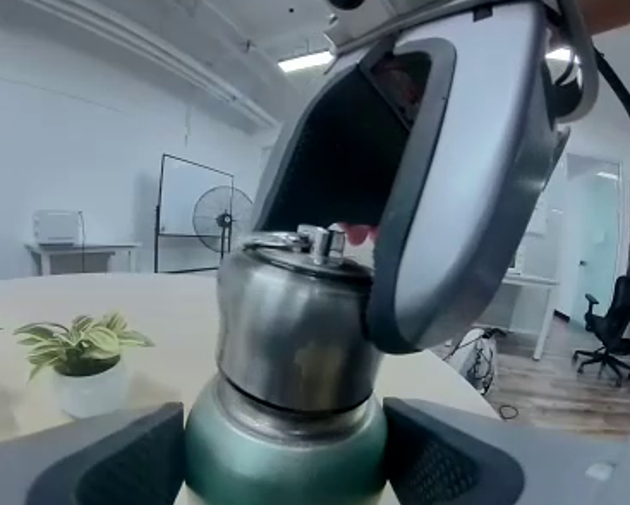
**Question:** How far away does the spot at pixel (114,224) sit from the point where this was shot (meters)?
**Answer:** I'd estimate 2.171 meters.

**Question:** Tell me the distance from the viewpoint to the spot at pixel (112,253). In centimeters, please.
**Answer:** Around 214.5 centimeters.

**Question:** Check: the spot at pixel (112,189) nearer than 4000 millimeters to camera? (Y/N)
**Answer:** Y

